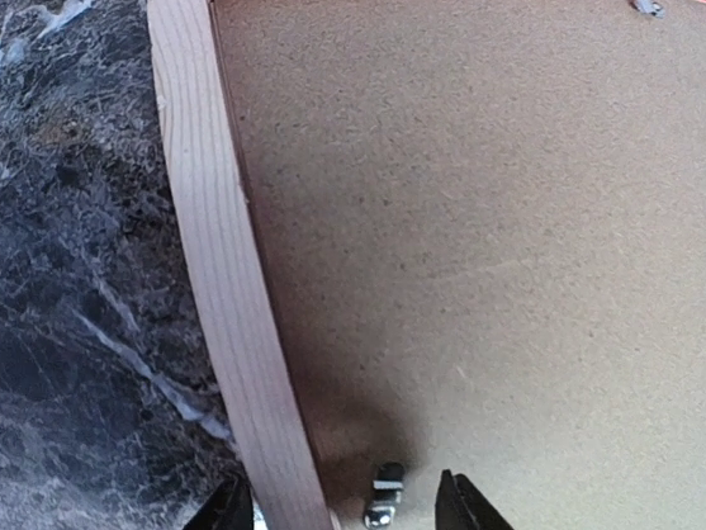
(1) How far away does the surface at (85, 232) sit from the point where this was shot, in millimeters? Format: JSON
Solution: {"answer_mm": 101}
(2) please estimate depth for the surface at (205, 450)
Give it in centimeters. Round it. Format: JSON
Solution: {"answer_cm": 11}
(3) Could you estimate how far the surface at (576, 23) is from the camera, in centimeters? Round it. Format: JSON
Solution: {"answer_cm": 12}
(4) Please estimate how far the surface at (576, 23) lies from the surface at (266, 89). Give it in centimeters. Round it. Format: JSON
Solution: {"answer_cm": 11}
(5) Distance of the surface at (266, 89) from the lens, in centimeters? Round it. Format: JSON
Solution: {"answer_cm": 11}
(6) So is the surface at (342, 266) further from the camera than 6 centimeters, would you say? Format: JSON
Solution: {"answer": true}
